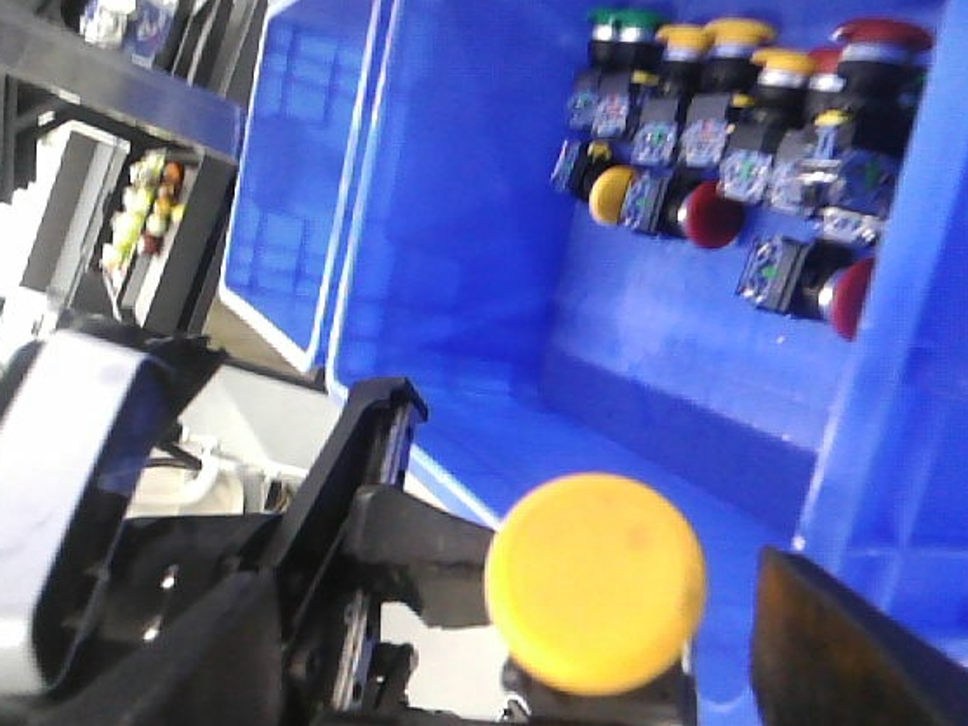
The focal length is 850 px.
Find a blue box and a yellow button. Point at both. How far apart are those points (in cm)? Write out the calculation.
Blue box: at (567, 343), depth ≈ 58.6 cm
Yellow button: at (595, 568), depth ≈ 14.0 cm
Gap across the image ≈ 6.9 cm
Depth gap = 58.6 - 14.0 = 44.6 cm
Distance = √(gap across the image² + depth gap²) = √(6.9² + 44.6²) = 45.1 cm
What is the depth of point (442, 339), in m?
0.58
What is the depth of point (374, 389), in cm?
24.0
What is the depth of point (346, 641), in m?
0.20
